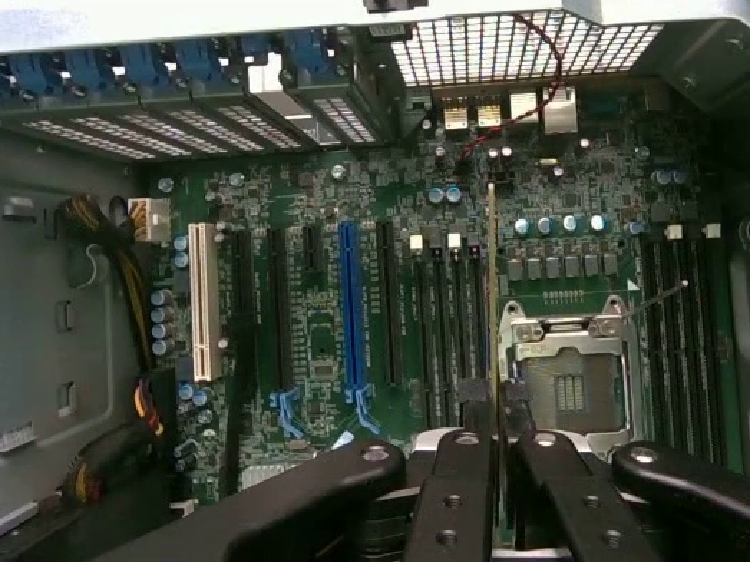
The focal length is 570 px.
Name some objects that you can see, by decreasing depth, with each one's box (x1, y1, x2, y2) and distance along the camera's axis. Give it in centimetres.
1. green circuit board: [152, 95, 717, 503]; 31.8 cm
2. silver CPU socket: [499, 295, 642, 459]; 31.0 cm
3. black yellow cable bundle: [59, 195, 163, 503]; 25.6 cm

